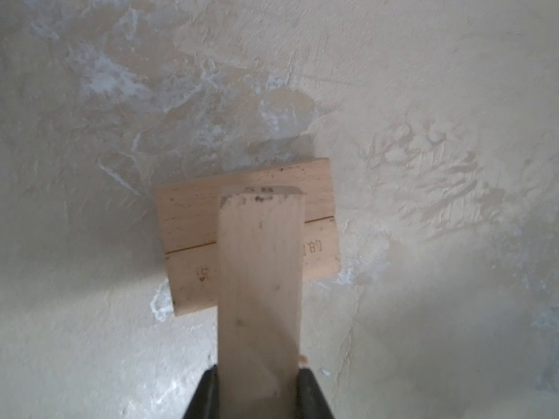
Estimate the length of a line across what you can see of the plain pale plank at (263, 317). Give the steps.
Real size ≈ 2.3 cm
Endpoints: (217, 317), (299, 317)
Size in the image = 299 - 217 = 82 px
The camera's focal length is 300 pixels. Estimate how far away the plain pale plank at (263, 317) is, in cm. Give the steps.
Distance = focal length * real size / size in the image = 300 * 2.3 / 82 = 8.4 cm
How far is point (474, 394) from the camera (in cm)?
18.1
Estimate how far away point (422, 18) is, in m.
0.159
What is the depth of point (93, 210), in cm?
12.6
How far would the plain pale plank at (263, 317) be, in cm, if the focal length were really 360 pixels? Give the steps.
Distance = focal length * real size / size in the image = 360 * 2.3 / 82 = 10.1 cm
